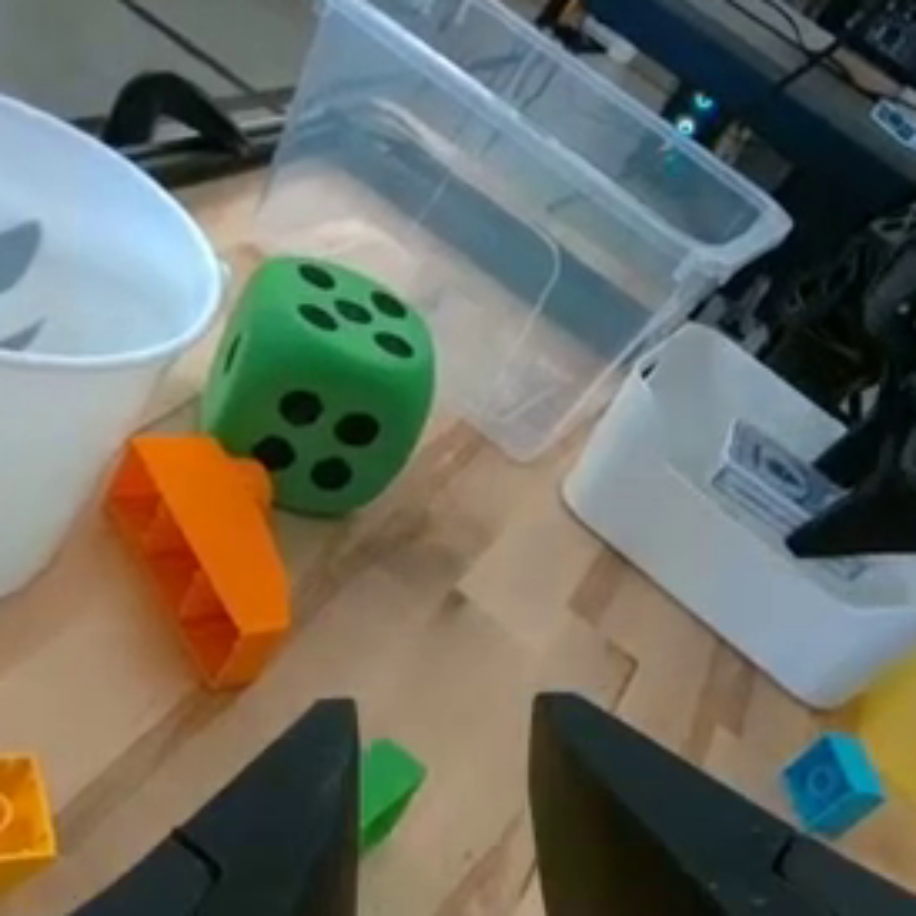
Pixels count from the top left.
A grasp on the orange block at (185, 489) requires a jaw opening of about five centimetres.
The photo places the orange block at (185, 489) at a depth of thirty-nine centimetres.
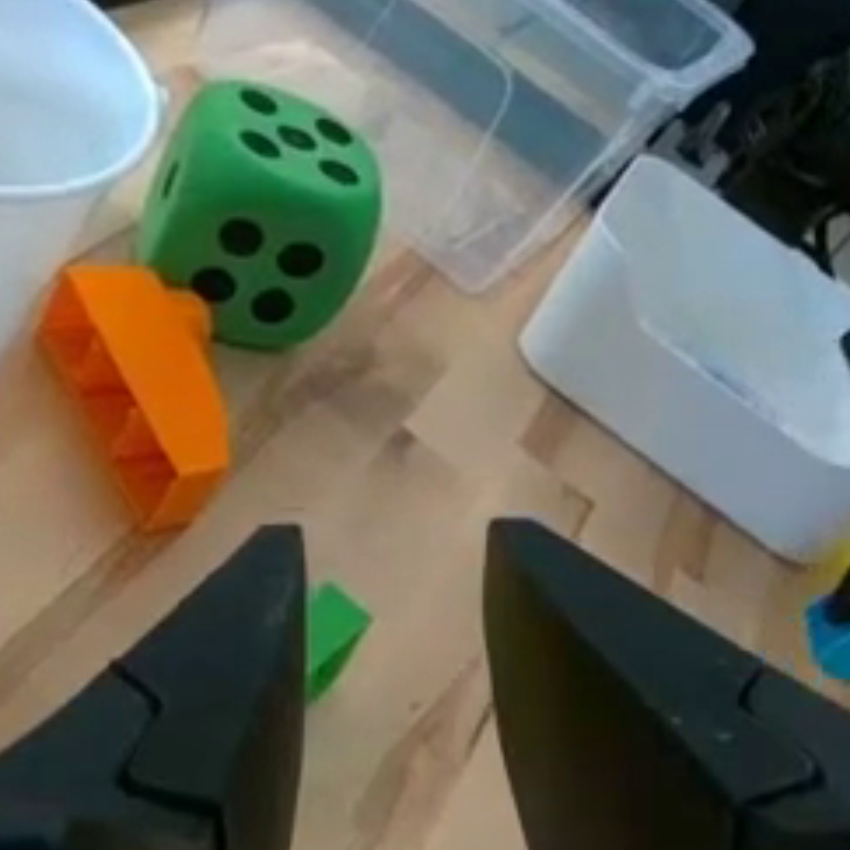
The photo places the green die at a depth of forty-two centimetres.
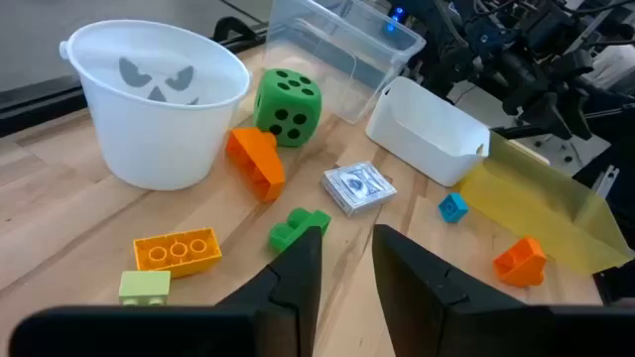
The photo places the small green block at (285, 232) at a depth of thirty-two centimetres.
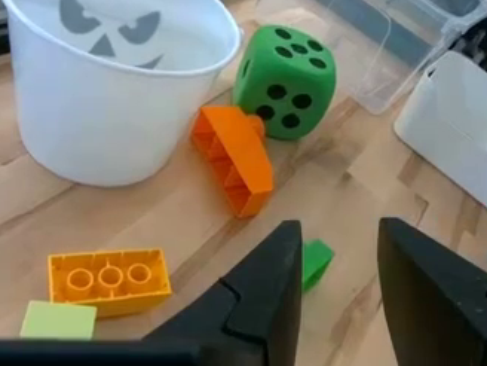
The photo places the pale green block at (55, 320) at a depth of twenty-four centimetres.
